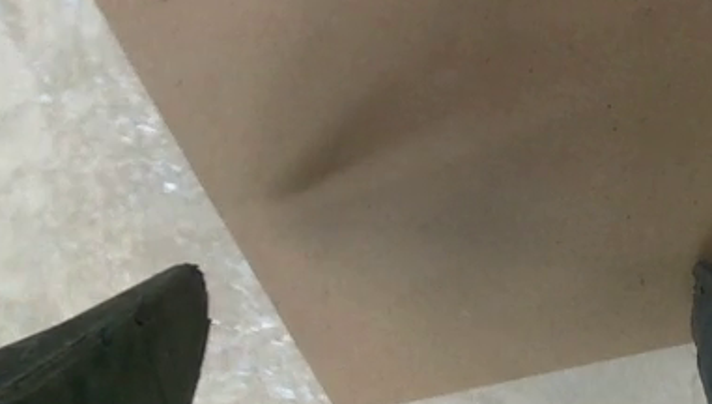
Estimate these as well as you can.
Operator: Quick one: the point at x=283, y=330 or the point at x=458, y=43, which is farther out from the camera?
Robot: point at x=283, y=330
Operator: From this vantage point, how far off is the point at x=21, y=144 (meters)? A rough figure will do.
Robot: 0.19
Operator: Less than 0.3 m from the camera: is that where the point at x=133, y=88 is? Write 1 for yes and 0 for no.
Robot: 1
